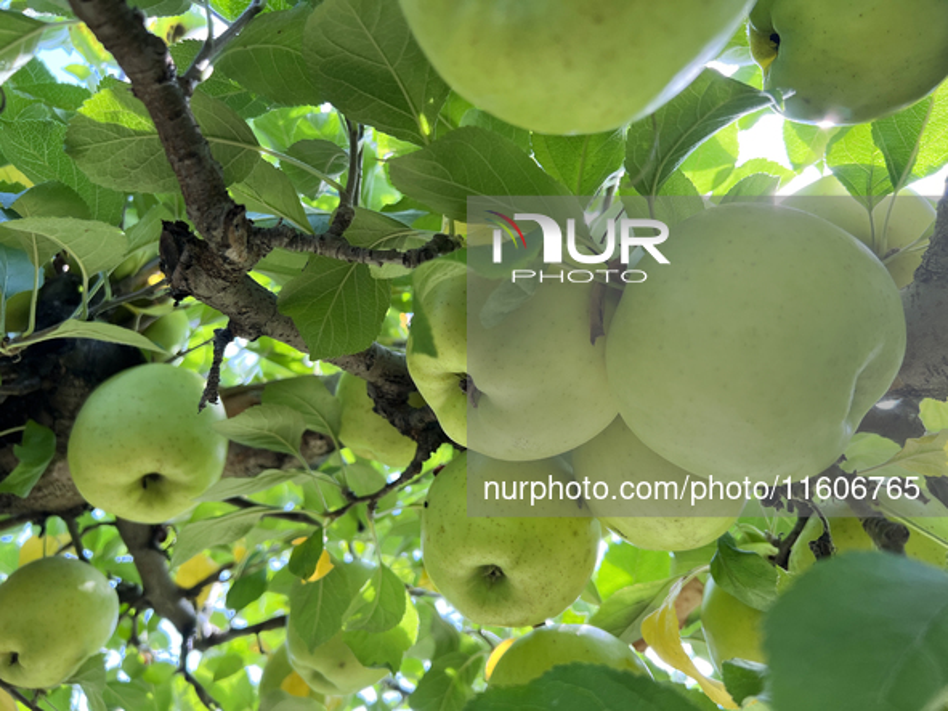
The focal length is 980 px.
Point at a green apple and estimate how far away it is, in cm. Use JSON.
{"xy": [754, 345], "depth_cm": 26.1}
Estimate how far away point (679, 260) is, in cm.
27.7
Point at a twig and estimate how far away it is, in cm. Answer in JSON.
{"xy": [348, 249], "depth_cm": 32.7}
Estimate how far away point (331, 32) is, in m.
0.305
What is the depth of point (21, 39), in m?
0.349
